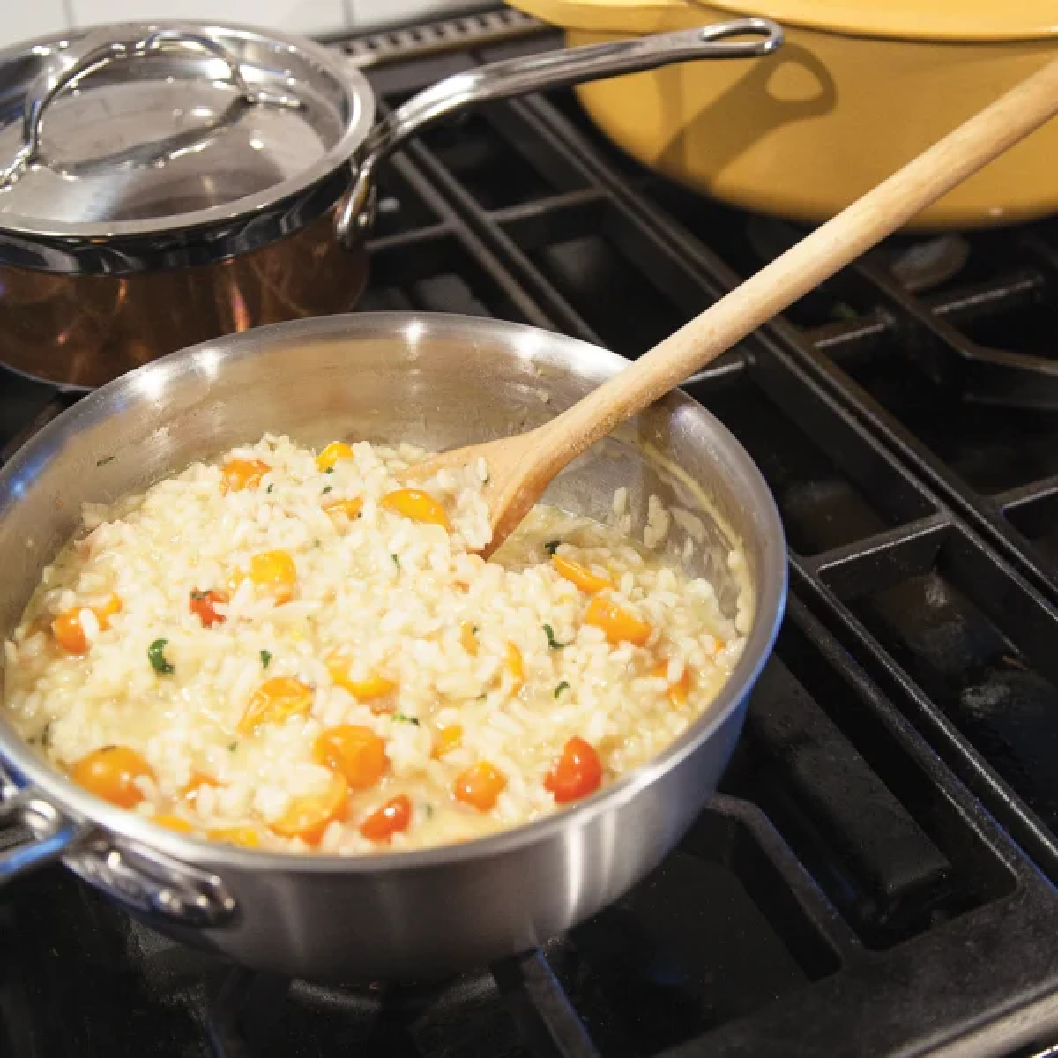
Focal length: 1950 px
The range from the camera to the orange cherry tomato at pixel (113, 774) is 58.5 centimetres.
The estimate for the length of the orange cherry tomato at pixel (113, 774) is 2.4 centimetres.
